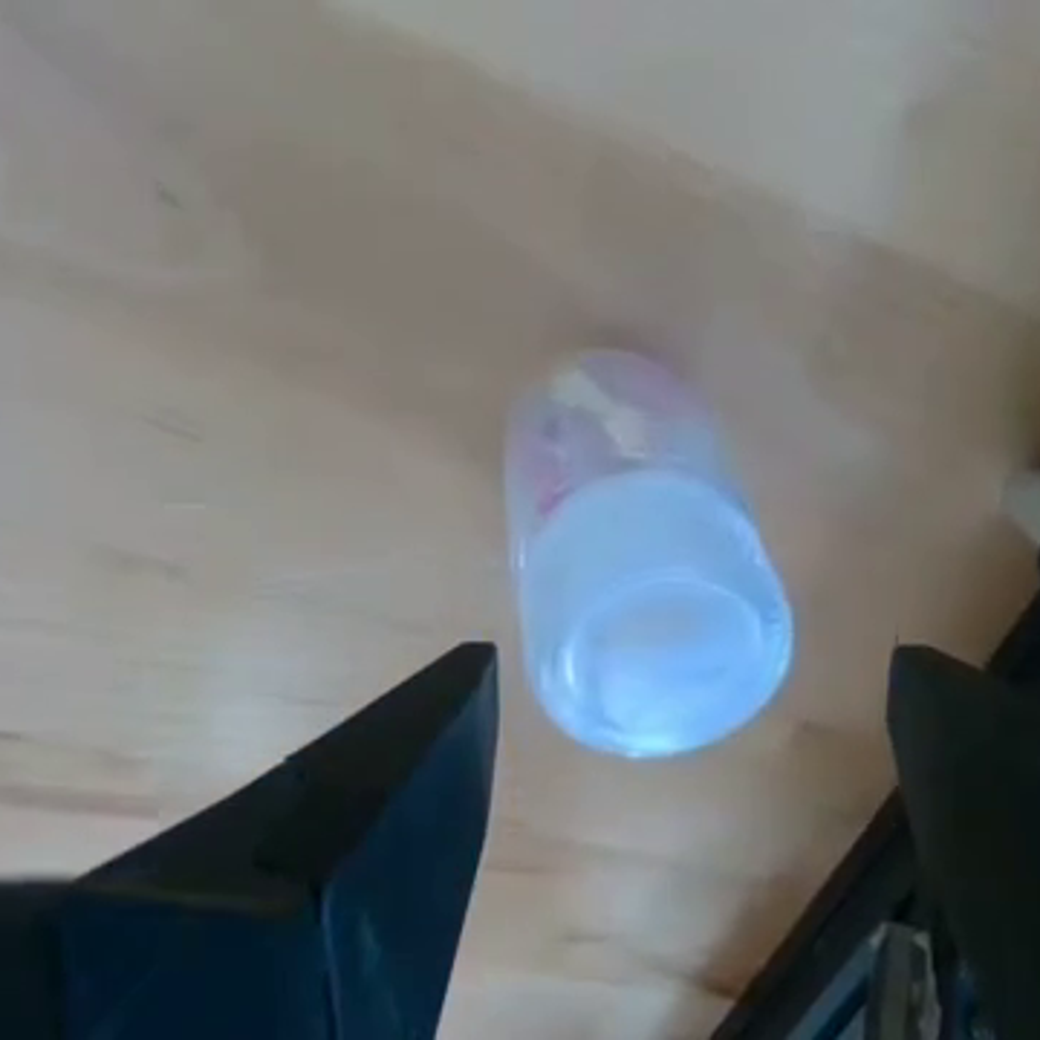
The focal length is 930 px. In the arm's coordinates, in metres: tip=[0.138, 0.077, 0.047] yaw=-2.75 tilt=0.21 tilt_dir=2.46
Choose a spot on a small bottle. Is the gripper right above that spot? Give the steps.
Small bottle: pixel (637, 559)
Going straight down, the gripper lands at: (715, 669)
Error right in the image ≈ -0.009 m
Error up in the image ≈ 0.012 m
Image right, in the arm's axes = (cos(yaw), sin(yaw)) = (cos(-2.75), sin(-2.75)) = (-0.924, -0.382)
Image up, in the arm's axes = (-sin(yaw), cos(yaw)) = (0.382, -0.924)
Move = error right · image right + error up · image up = -0.009 · (-0.924, -0.382) + 0.012 · (0.382, -0.924) = (0.013, -0.008) m
New position = tip + move = (0.138, 0.077) + (0.013, -0.008) = (0.151, 0.069) m
Distance to move = √(0.013² + (-0.008)²) = 0.015 m
Lined up (within 0.02 m)? 0.015 < 0.02, so yes
